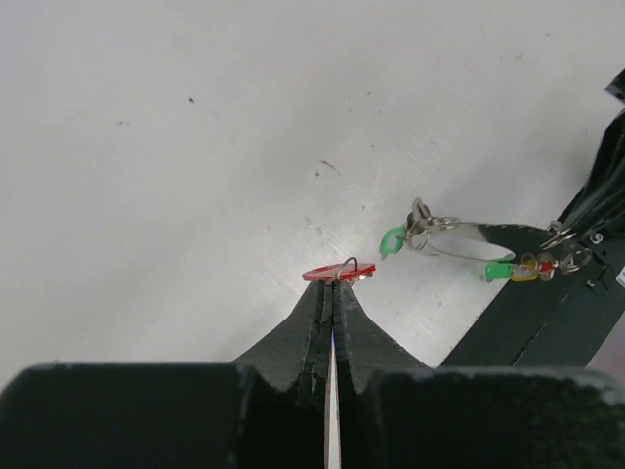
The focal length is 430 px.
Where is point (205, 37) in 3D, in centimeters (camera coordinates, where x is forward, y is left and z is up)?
(48.8, 12.1, 22.3)

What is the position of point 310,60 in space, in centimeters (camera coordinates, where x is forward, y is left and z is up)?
(49.4, 0.2, 20.3)

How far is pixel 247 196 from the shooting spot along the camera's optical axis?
45.4cm

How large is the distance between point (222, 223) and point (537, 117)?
398 millimetres

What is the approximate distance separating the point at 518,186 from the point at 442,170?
0.094 metres

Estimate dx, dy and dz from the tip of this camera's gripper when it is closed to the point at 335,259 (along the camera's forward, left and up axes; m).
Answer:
(0.300, -0.017, -0.007)

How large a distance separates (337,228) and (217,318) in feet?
0.503

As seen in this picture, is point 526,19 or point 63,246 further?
point 526,19

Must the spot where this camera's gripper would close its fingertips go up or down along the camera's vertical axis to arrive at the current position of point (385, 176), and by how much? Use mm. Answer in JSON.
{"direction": "up", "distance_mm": 84}

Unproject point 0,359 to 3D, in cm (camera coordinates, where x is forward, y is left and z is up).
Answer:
(40.2, 28.6, -11.4)

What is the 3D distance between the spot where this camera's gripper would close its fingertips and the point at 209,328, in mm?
304

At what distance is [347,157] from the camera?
0.473 metres

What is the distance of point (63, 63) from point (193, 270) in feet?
0.869

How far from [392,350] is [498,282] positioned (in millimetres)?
421

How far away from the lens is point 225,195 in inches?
17.80

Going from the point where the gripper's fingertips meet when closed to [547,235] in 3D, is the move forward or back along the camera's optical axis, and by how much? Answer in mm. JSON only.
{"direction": "forward", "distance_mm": 114}

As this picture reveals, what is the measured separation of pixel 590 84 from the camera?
52.5 centimetres

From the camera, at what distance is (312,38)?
0.500 m

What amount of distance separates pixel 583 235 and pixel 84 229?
0.432m

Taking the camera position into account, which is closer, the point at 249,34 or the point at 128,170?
the point at 128,170

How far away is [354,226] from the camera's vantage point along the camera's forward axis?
0.458 metres

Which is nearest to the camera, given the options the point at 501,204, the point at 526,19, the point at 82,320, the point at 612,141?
the point at 612,141

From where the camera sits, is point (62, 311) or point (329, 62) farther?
point (329, 62)

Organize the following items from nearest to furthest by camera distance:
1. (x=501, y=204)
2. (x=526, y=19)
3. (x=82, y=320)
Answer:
(x=82, y=320) → (x=501, y=204) → (x=526, y=19)

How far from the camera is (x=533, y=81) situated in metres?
0.515

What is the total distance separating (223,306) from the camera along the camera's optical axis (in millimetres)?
429

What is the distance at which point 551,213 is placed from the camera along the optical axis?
482 millimetres
